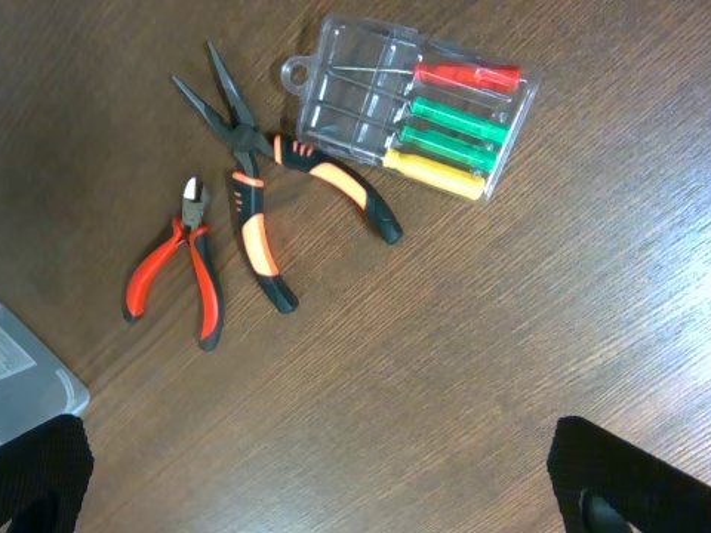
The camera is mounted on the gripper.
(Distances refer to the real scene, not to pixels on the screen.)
Give an estimate of the distance between the point at (94,477) and the point at (492,305).
=> 12.9 inches
Give an estimate of the distance between the point at (230,372) and the point at (541,196).
=> 8.8 inches
Give an estimate of the distance between the point at (353,267) and the point at (160,341).
=> 5.9 inches
Tell me how far into the scene the point at (353,267) sits, measured from the camera.
=> 11.7 inches
I want the one farther from the camera, the point at (94,477) or the point at (517,378).
=> the point at (94,477)
The point at (160,341) is less than 20 inches from camera, true?
=> yep
Looking at this photo, what's the depth of the point at (230,372)?
=> 12.8 inches
